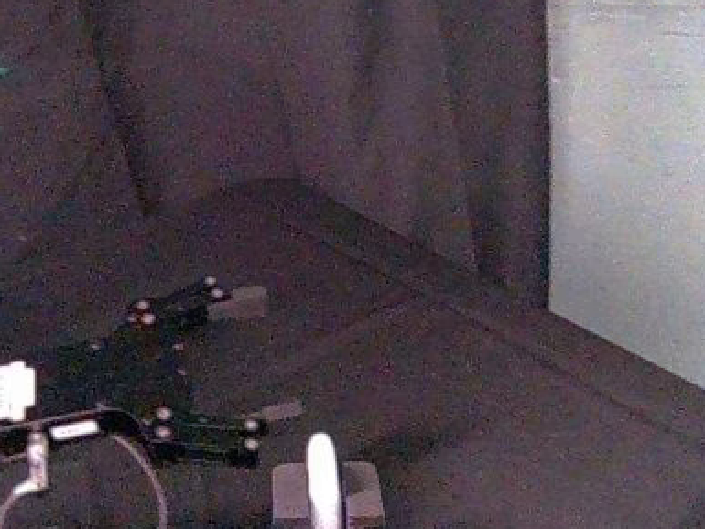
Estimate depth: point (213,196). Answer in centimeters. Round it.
83 centimeters
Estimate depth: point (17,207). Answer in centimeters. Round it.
73 centimeters
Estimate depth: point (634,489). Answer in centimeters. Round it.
43 centimeters
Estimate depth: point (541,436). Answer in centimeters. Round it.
47 centimeters
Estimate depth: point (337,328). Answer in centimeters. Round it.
58 centimeters
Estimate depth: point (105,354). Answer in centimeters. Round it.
37 centimeters
